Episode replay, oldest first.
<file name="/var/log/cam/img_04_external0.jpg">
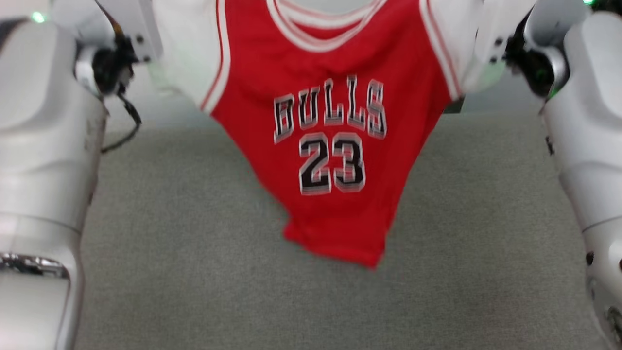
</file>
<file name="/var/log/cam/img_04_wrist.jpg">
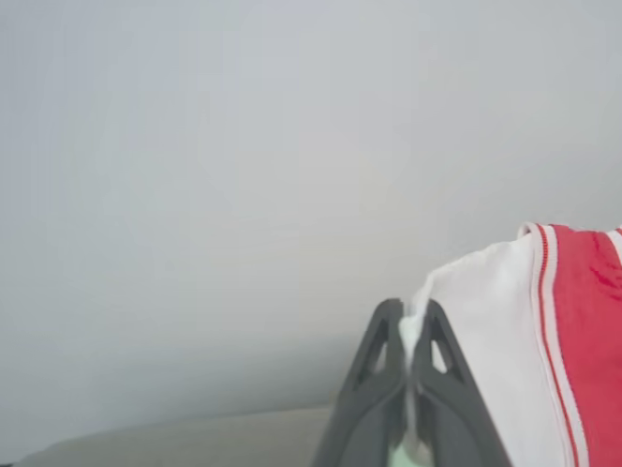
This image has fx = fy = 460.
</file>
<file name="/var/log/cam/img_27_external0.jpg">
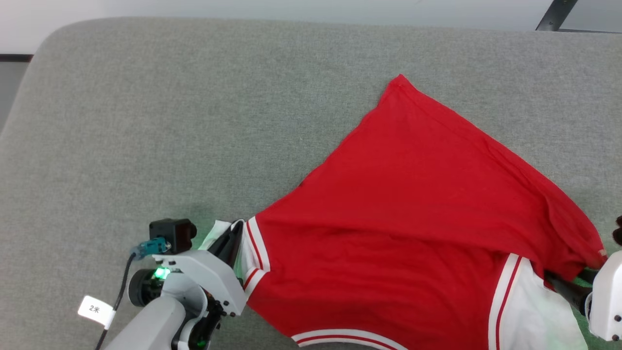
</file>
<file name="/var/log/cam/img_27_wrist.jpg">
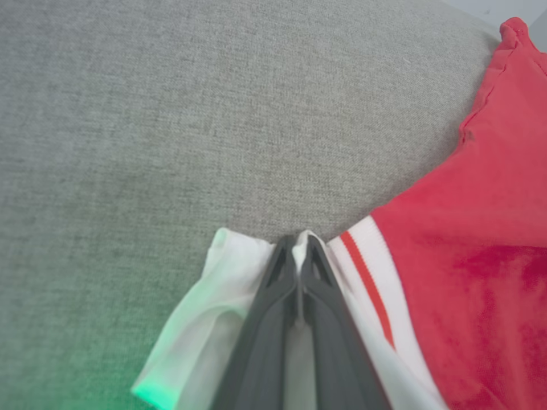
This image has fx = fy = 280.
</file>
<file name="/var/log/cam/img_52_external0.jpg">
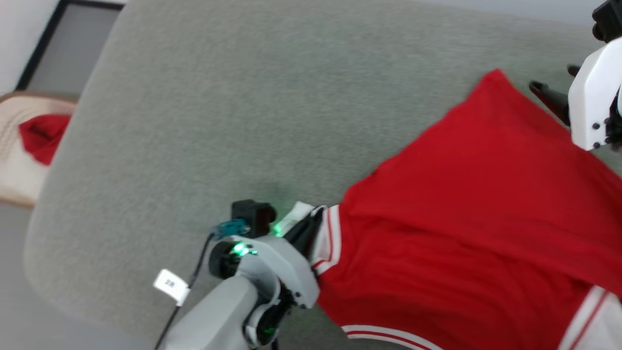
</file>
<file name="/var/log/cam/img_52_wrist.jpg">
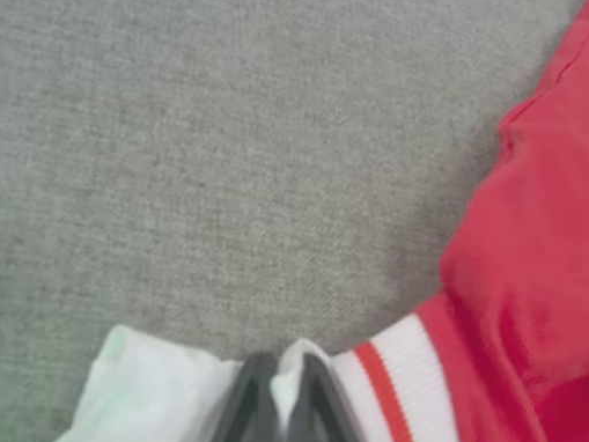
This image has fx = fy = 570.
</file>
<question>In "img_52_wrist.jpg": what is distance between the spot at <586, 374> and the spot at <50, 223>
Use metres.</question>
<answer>0.11 metres</answer>
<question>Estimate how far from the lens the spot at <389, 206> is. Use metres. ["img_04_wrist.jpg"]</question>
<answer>0.48 metres</answer>
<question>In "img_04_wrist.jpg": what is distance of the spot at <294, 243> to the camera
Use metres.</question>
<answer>0.53 metres</answer>
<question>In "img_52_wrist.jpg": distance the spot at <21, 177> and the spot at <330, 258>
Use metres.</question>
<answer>0.06 metres</answer>
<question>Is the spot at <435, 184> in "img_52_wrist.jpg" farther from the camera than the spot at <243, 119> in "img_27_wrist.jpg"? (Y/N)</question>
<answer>Y</answer>
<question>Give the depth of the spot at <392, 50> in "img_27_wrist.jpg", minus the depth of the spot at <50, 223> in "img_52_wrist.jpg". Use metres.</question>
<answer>0.05 metres</answer>
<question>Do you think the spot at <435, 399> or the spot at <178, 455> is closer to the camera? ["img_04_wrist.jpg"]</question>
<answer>the spot at <435, 399></answer>
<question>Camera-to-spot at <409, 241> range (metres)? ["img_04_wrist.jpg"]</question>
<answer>0.51 metres</answer>
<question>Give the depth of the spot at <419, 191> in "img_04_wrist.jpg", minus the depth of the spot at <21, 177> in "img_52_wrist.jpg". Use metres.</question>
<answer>0.36 metres</answer>
